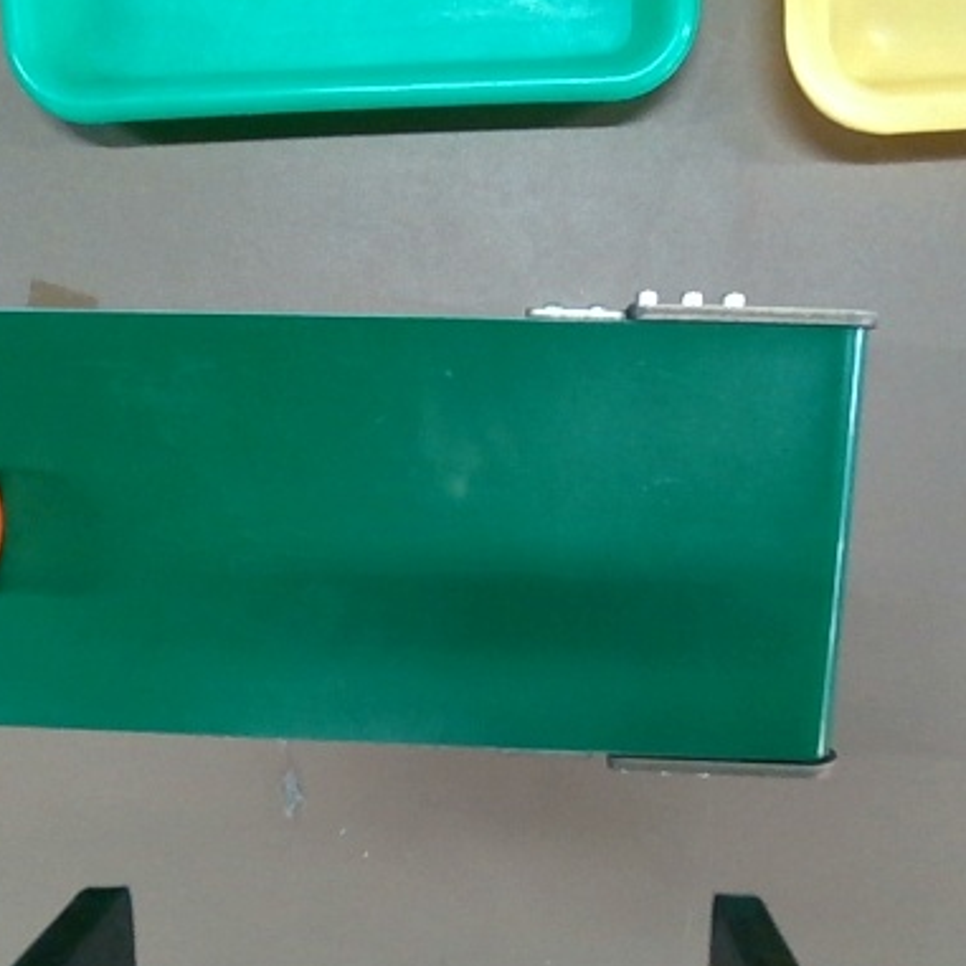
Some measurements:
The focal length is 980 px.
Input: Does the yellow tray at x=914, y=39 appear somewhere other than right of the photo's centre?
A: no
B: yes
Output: A
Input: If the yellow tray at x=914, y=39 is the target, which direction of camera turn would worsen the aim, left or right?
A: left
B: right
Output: A
